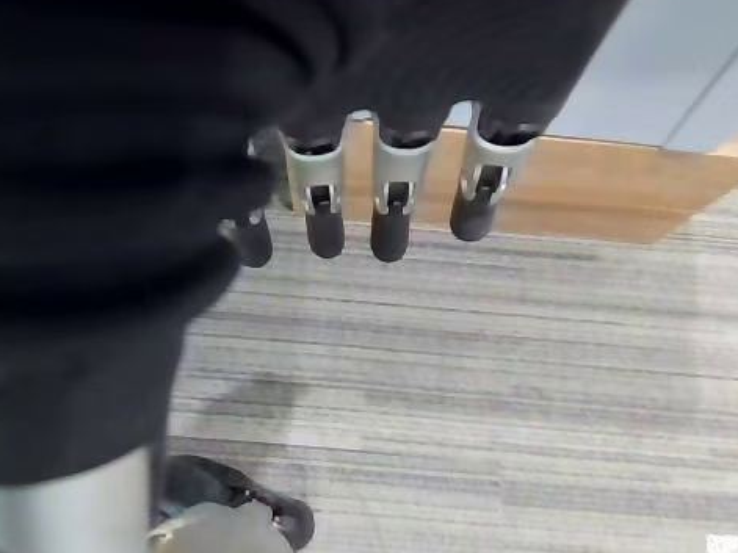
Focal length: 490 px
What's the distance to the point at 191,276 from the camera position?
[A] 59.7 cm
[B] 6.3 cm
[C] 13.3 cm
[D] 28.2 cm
[B]
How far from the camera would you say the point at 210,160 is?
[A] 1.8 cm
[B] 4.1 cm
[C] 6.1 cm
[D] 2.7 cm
[C]
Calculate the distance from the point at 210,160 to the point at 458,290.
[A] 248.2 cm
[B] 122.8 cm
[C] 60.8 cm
[C]
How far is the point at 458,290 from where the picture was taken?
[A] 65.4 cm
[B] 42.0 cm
[A]
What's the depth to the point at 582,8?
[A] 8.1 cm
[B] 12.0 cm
[A]
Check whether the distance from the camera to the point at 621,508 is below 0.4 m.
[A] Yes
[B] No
[B]
